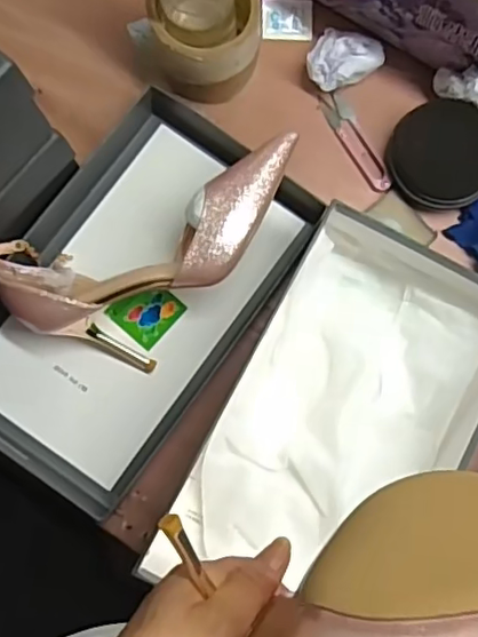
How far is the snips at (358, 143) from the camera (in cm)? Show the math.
Endpoints: (324, 92), (384, 192)
Physical size ≈ 10.4 cm
Size in the image = √((384 − 324)² + (192 − 92)²) = 117 px
Focal length ≈ 670 px
Depth = focal length × physical size / size in the image = 670 × 10.4 / 117 = 59.6 cm
